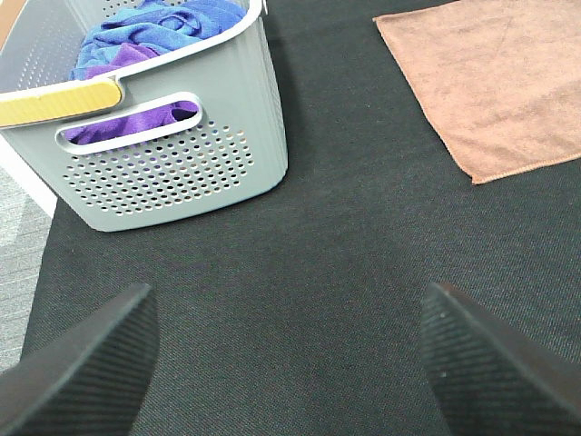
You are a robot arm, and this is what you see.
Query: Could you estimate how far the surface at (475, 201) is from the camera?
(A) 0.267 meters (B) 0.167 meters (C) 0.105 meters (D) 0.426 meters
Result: (D)
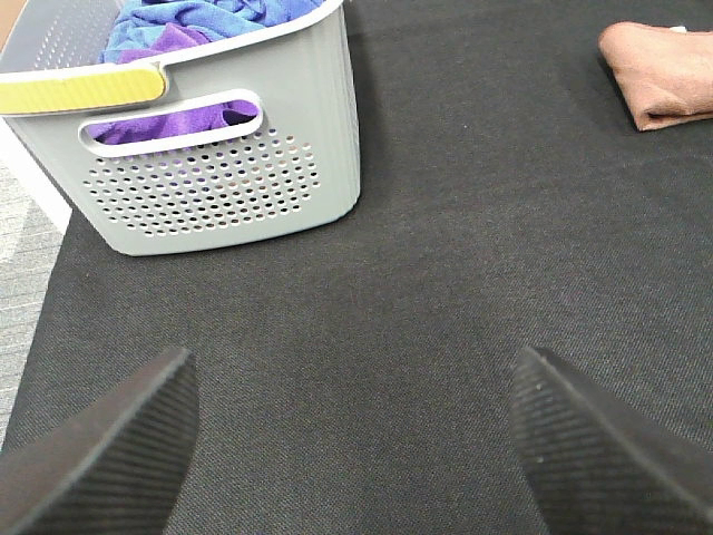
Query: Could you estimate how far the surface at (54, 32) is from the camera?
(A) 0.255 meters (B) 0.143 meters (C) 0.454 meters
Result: (C)
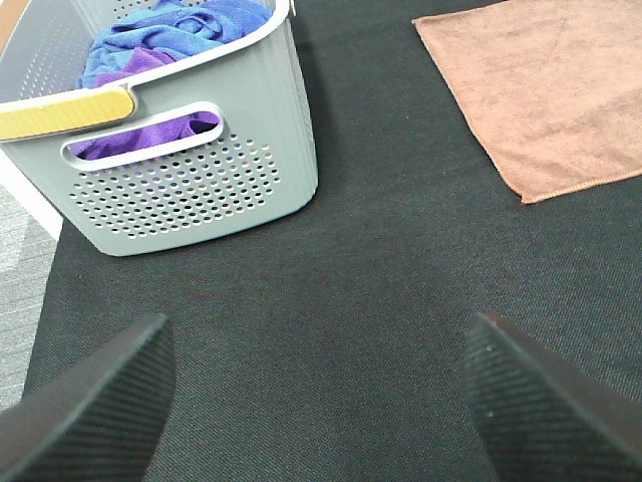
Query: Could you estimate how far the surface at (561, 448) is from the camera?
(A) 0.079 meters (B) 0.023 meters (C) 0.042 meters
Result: (A)
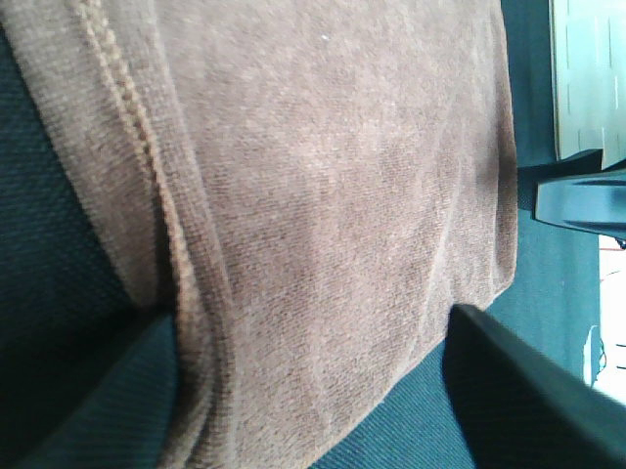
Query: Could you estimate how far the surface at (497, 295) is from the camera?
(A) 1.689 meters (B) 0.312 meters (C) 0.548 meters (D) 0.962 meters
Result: (B)
